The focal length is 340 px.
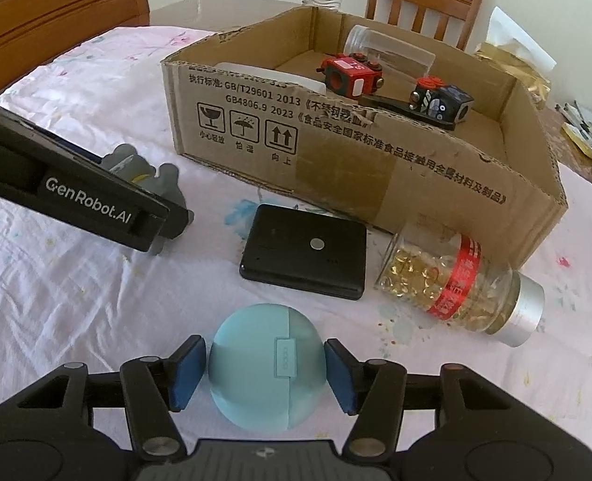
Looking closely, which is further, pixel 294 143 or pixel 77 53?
pixel 77 53

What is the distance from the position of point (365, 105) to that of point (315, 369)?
0.221 m

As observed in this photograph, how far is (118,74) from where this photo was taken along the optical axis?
0.323 meters

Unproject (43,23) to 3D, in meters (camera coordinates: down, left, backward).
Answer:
(-0.388, 0.416, -0.392)

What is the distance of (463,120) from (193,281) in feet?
0.983

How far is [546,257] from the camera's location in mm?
228

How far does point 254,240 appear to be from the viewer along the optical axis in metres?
0.193

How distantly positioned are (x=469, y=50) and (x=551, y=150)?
3.730ft

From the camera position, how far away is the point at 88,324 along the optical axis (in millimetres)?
156

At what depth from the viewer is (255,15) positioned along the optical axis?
51.2 centimetres

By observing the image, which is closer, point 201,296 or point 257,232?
point 201,296

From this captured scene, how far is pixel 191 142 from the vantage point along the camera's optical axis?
0.748ft

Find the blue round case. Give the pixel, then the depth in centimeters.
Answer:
(265, 368), 12.2 centimeters

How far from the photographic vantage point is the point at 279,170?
21.4 centimetres

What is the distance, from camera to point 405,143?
164mm

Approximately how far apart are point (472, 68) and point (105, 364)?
416 millimetres

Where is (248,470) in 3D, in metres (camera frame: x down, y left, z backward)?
(0.037, 0.007, -0.047)

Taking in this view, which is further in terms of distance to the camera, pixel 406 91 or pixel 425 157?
pixel 406 91
